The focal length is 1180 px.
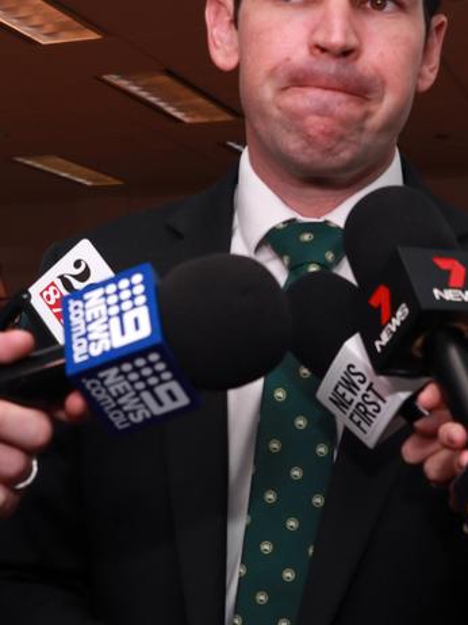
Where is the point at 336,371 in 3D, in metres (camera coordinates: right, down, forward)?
(0.10, 0.06, 1.13)

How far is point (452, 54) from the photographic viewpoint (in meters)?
7.09

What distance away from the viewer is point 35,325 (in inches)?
51.7

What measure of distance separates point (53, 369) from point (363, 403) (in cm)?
32

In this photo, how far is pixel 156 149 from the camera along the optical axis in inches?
385

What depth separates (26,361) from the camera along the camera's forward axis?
98 cm

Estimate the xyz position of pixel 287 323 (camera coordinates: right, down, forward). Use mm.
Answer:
(47, 10, 1047)

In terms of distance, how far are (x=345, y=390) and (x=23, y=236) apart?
11.5m

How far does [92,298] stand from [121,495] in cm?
47

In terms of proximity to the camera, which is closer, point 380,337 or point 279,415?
point 380,337

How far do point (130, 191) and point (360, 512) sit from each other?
1057 cm

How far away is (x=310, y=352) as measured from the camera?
1165 mm

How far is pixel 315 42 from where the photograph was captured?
1431 millimetres

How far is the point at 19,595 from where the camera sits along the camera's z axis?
1349mm

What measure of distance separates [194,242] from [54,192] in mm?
10435

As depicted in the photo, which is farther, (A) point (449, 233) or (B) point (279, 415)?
(B) point (279, 415)

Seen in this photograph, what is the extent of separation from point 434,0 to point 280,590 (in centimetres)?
81

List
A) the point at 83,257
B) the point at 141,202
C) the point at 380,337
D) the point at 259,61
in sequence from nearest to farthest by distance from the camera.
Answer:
the point at 380,337 → the point at 83,257 → the point at 259,61 → the point at 141,202

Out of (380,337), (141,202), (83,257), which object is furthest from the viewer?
(141,202)

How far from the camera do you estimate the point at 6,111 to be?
8.40 meters

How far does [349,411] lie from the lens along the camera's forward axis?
1.14 meters

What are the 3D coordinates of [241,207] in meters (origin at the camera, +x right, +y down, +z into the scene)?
(0.01, -0.13, 1.53)
